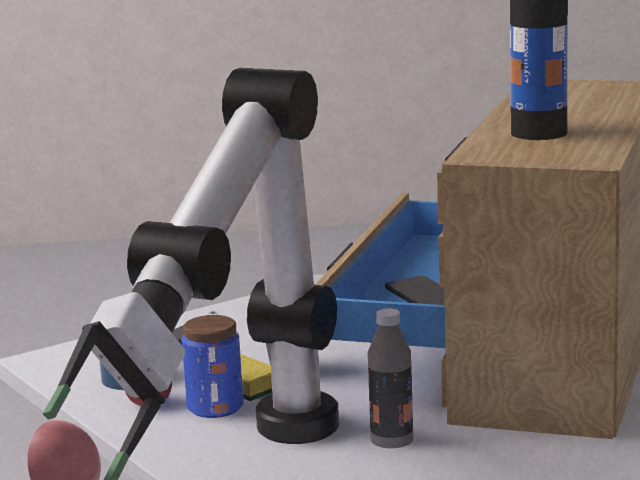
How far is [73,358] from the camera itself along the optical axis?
1.678m

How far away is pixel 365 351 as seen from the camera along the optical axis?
7.884ft

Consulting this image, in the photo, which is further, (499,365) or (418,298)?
(418,298)

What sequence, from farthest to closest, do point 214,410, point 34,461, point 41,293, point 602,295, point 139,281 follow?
point 41,293 > point 214,410 > point 602,295 > point 139,281 > point 34,461

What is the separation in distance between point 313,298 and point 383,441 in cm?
20.9

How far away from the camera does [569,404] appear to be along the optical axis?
2.074 meters

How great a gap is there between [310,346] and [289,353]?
0.033 meters

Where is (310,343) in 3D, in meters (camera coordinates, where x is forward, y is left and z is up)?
(2.059, 0.012, -0.134)

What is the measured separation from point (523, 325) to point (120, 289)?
289.7cm

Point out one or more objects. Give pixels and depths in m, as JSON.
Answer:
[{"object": "jar", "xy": [212, 366], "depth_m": 2.162}]

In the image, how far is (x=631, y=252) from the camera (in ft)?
6.987

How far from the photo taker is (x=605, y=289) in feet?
6.601

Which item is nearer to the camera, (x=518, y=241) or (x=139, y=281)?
(x=139, y=281)

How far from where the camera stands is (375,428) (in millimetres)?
2075

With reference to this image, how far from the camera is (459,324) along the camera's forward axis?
6.849 feet

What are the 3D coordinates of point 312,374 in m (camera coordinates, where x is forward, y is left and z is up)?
(2.100, 0.010, -0.177)

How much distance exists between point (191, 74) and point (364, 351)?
290.0 cm

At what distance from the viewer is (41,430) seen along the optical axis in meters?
1.628
